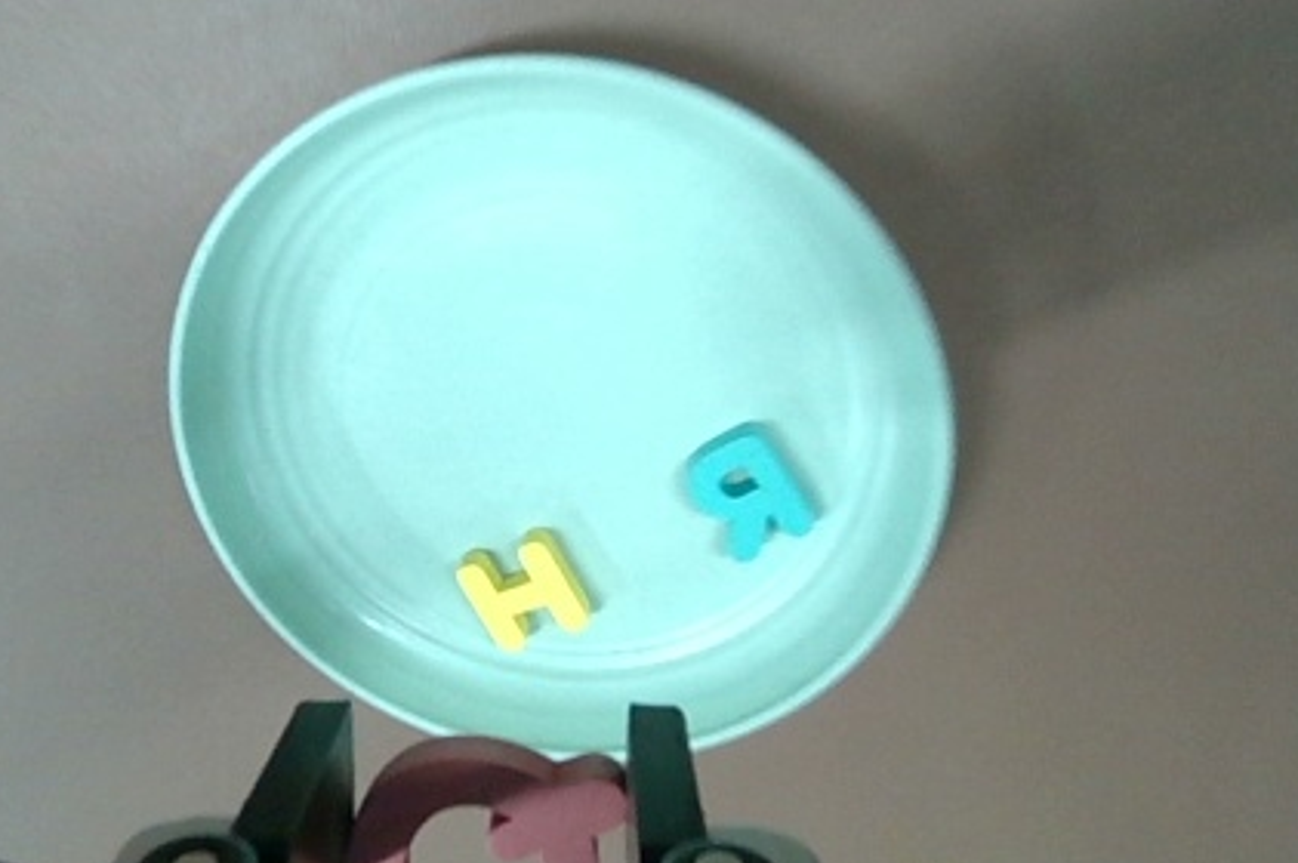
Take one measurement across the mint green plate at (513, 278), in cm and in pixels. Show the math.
True size ~ 19.9 cm
Edge pixels: (171, 403), (951, 403)
Size in the image = 951 - 171 = 780 px
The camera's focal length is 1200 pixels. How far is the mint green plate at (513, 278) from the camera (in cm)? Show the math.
Depth = focal length * true size / size in the image = 1200 * 19.9 / 780 = 30.6 cm
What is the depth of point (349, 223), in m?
0.31
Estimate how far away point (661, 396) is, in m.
0.32
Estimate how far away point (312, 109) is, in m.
0.31
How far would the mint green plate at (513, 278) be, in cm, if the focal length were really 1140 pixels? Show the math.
Depth = focal length * true size / size in the image = 1140 * 19.9 / 780 = 29.1 cm
